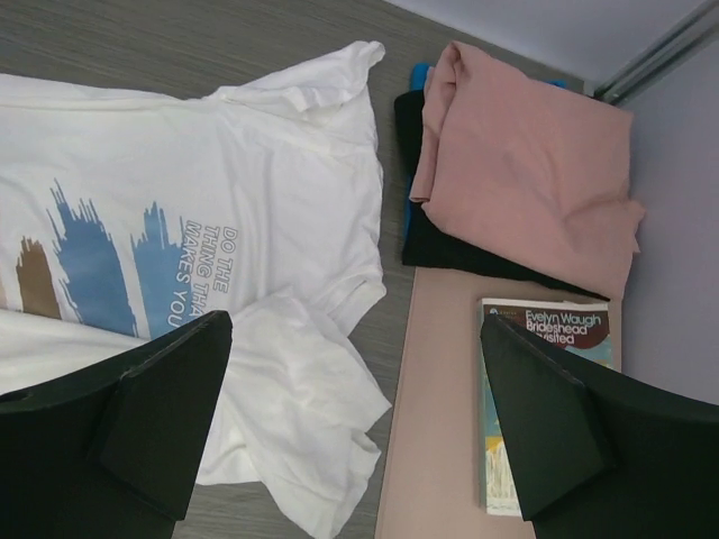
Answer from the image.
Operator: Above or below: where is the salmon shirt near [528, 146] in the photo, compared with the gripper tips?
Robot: above
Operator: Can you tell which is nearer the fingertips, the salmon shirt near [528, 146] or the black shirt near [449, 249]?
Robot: the black shirt
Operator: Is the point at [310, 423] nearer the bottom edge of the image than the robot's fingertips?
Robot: yes
